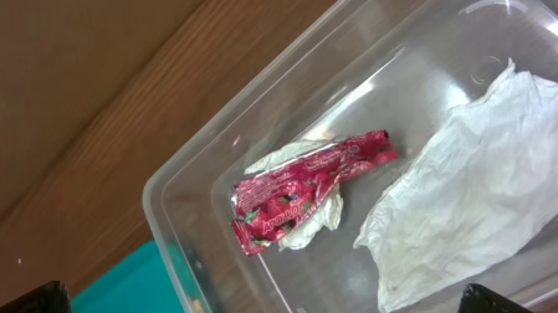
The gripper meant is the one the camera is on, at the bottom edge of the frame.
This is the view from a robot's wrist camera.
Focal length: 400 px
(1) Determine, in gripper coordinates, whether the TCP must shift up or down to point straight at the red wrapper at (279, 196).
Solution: down
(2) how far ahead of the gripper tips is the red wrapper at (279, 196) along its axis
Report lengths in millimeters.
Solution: approx. 202 millimeters
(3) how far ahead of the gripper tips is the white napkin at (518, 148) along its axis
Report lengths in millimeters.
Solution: approx. 171 millimeters
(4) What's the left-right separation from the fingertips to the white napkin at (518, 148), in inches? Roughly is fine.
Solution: 7 inches right
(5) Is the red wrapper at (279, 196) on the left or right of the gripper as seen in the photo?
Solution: right
